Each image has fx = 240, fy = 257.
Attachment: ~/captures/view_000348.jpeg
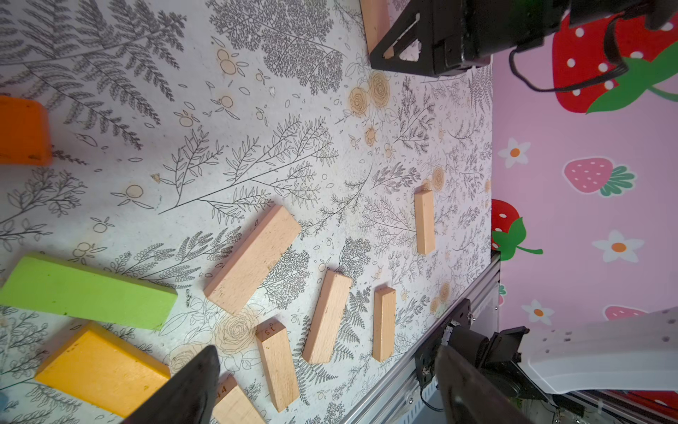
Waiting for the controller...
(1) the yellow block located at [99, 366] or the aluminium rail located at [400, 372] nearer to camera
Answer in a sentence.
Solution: In the comparison between the yellow block located at [99, 366] and the aluminium rail located at [400, 372], the closer to the camera is the yellow block.
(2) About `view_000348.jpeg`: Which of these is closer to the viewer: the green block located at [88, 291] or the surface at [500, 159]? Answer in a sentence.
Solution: Between the green block located at [88, 291] and the surface at [500, 159], the one closer to the camera is the green block located at [88, 291].
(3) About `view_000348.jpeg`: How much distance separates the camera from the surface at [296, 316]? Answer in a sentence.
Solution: Along the camera's viewing axis, the surface at [296, 316] is 24.2 cm out.
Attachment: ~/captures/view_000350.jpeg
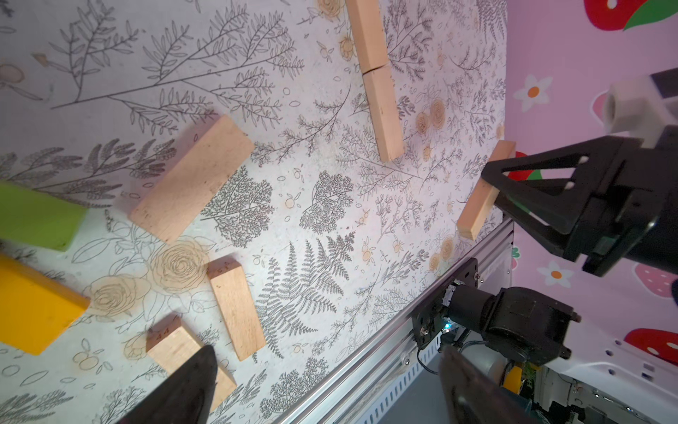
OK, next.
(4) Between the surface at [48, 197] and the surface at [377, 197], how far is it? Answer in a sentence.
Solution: A string stretched from the surface at [377, 197] to the surface at [48, 197] would measure 26.2 cm.
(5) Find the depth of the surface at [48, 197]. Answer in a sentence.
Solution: The z-distance from the camera to the surface at [48, 197] is 12.5 cm.
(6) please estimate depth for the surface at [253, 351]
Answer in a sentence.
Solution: Seen from the camera, the surface at [253, 351] lies at a depth of 20.3 cm.
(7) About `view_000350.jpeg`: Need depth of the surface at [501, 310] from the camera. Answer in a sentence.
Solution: The surface at [501, 310] has a depth from the camera of 33.6 cm.
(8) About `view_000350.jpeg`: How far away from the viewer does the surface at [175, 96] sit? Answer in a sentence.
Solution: The surface at [175, 96] lies at roughly 15.9 cm from the camera.
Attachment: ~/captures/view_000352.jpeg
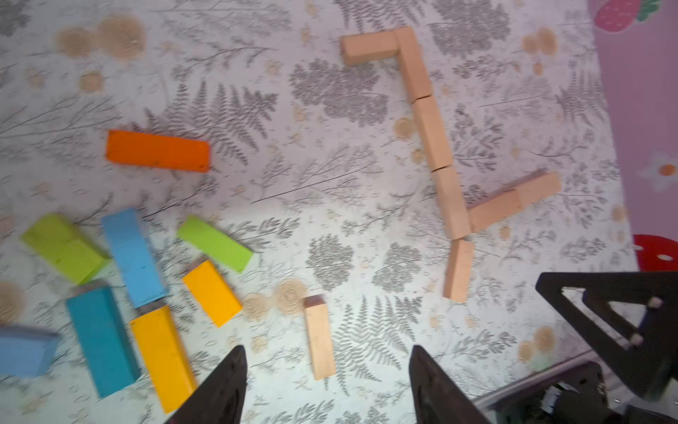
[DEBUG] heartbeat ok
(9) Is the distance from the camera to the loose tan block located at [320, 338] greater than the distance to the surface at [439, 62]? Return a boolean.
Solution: false
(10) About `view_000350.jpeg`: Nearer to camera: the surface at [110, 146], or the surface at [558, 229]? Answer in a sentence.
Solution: Out of the surface at [110, 146] and the surface at [558, 229], closest to the camera is the surface at [110, 146].
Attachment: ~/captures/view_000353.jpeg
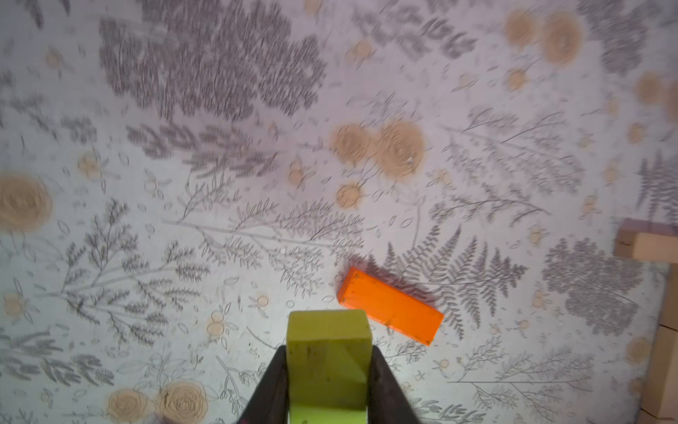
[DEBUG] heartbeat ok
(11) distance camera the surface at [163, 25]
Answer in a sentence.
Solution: Looking through the camera, the surface at [163, 25] is about 16.2 cm away.
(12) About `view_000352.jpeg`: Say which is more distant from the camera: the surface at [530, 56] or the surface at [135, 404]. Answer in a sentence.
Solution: In terms of distance to the camera, between the surface at [530, 56] and the surface at [135, 404] the larger belongs to the surface at [530, 56].
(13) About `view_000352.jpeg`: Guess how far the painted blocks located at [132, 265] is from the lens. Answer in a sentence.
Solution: Relative to the camera, the painted blocks located at [132, 265] sit at a depth of 22.5 cm.
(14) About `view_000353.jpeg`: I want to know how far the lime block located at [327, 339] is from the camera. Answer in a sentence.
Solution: The camera depth at the lime block located at [327, 339] is 7.4 cm.
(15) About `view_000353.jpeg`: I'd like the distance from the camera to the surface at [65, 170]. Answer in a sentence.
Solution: From the lens, the surface at [65, 170] is about 16.2 cm away.
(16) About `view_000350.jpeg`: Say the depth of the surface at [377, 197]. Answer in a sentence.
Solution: The distance from the camera to the surface at [377, 197] is 28.7 cm.
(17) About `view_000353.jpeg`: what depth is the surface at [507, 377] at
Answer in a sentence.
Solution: The distance between the lens and the surface at [507, 377] is 22.8 cm.
